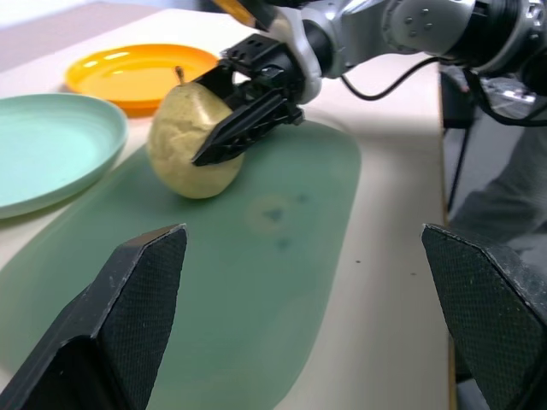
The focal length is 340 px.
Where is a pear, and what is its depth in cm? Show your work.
Position in the image: (192, 142)
Edge pixels: (164, 183), (225, 104)
Size in pixels = sqrt((225 - 164)^2 + (183 - 104)^2) = 100 px
Actual size ≈ 7.3 cm
Distance from the camera = focal length * actual size / size in pixels = 340 * 7.3 / 100 = 24.8 cm
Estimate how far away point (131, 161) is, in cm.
30.9
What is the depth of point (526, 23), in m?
0.250
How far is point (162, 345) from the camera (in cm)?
8.0
